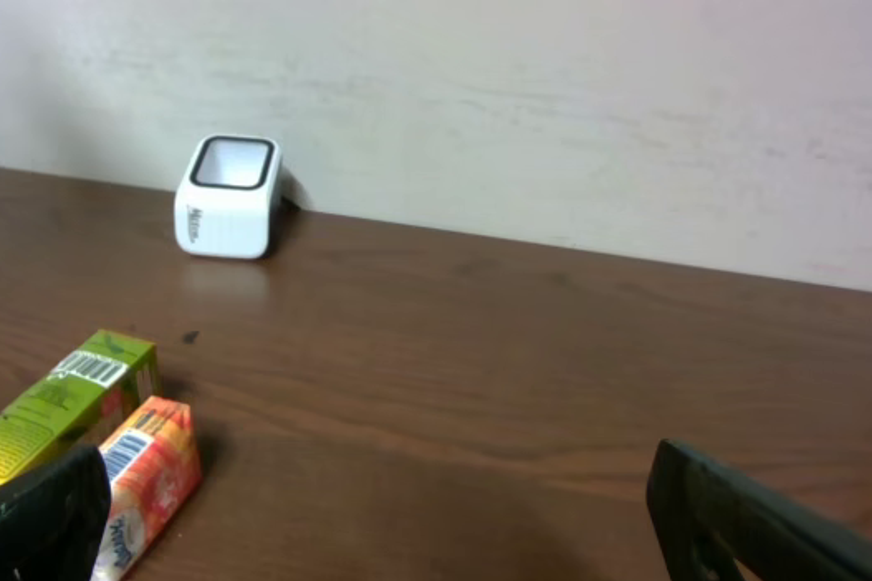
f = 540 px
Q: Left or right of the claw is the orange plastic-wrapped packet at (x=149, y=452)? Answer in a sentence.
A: The side of the gripper that the orange plastic-wrapped packet at (x=149, y=452) is on is the left.
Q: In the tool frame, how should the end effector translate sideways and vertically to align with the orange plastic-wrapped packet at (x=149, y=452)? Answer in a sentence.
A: The alignment correction needed for the orange plastic-wrapped packet at (x=149, y=452) in the end effector's frame is 0.101 metres to the left and 0.094 metres down.
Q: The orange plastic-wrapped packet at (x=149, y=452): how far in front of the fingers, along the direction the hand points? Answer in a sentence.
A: To be level with the orange plastic-wrapped packet at (x=149, y=452), the gripper must still advance 0.118 metres.
